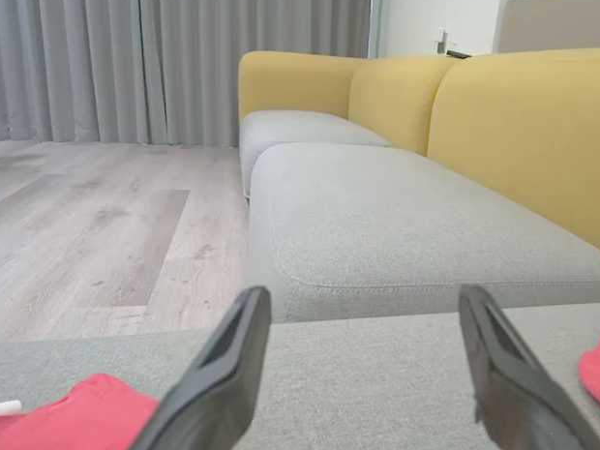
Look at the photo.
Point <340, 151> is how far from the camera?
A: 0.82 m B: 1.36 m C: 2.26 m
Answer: B
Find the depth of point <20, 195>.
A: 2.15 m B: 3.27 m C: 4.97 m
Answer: A
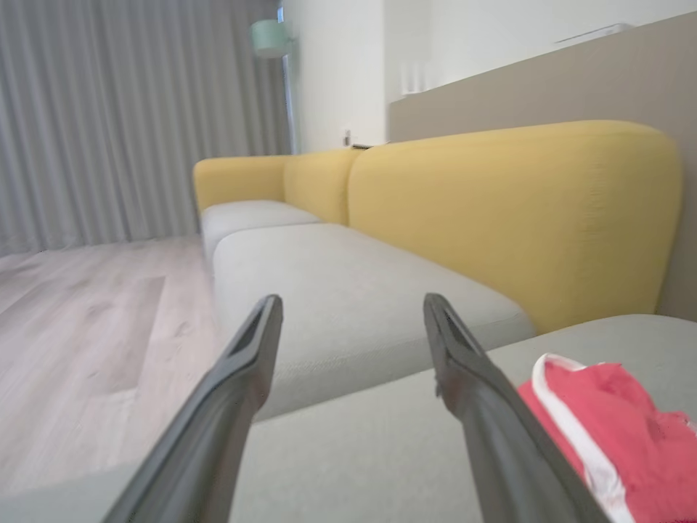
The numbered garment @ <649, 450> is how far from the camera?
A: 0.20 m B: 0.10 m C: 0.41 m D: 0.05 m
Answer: A
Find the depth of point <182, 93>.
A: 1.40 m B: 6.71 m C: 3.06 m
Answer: C
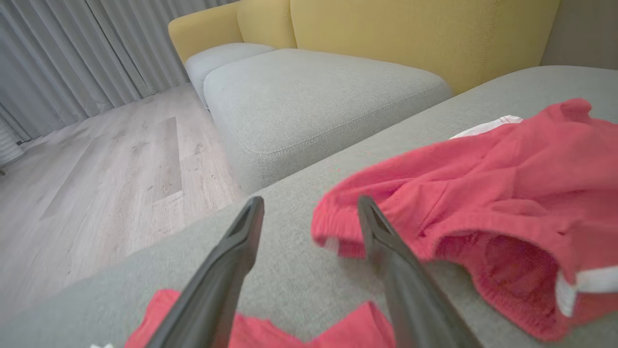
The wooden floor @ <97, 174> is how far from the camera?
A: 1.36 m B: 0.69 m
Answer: A
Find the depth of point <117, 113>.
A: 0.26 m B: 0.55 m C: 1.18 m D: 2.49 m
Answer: D
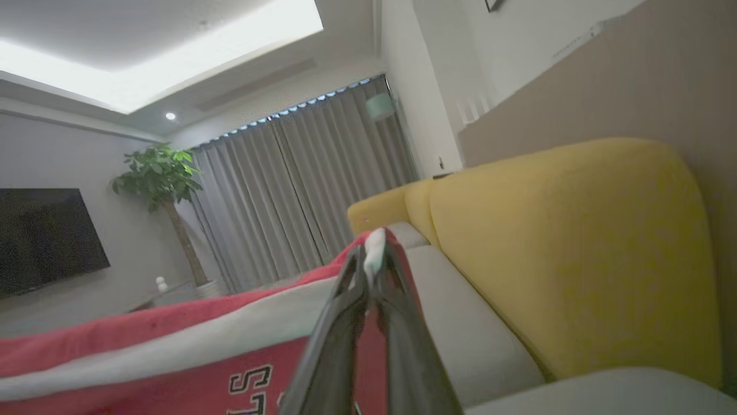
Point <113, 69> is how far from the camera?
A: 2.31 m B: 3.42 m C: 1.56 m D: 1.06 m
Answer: A
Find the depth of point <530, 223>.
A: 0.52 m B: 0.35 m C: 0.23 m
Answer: A
